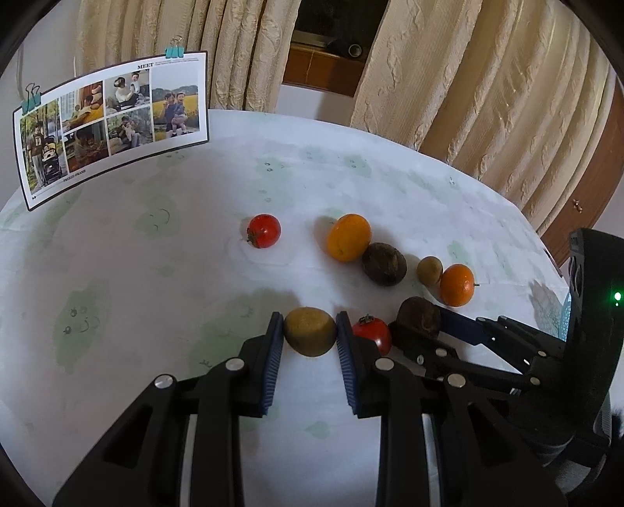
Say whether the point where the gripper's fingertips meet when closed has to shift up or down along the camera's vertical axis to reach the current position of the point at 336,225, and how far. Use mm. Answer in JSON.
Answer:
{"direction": "up", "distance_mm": 62}

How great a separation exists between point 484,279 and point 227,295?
29.4 centimetres

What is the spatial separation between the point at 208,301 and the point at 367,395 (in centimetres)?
12.3

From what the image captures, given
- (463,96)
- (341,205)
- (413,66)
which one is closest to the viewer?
(341,205)

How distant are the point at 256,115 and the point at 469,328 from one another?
0.400 metres

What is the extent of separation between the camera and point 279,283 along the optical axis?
17.6cm

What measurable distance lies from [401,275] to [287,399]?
132 millimetres

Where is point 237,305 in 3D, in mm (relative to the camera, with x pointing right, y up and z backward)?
(-49, -33, -156)

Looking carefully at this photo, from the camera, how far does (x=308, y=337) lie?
0.364 ft

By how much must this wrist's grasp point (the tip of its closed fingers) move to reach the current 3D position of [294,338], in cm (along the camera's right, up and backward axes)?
(-0.7, -0.5, 1.8)

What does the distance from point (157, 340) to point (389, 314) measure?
0.561 feet

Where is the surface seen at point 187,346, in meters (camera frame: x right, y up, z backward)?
(-0.075, -0.055, -0.127)

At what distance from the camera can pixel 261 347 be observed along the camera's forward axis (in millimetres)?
90

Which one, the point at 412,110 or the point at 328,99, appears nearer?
the point at 412,110

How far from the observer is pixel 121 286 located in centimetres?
13.6

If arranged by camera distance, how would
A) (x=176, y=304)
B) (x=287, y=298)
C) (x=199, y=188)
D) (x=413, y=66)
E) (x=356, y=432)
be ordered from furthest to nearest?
(x=413, y=66)
(x=199, y=188)
(x=287, y=298)
(x=176, y=304)
(x=356, y=432)

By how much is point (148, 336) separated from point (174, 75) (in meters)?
0.313

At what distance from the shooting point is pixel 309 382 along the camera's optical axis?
13.3 centimetres

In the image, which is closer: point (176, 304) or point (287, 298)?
point (176, 304)

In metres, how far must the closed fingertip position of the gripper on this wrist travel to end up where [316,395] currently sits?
0.049

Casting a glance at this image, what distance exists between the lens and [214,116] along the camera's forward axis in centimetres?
31.9

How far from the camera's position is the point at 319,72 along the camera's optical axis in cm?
51.0

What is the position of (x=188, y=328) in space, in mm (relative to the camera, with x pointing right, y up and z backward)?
(-77, -46, -135)

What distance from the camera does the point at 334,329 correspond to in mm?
115

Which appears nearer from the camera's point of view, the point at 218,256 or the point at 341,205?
the point at 218,256

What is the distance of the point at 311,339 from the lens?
11.1 centimetres

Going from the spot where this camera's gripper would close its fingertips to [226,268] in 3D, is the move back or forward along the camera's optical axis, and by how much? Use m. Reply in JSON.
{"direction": "forward", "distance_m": 0.043}
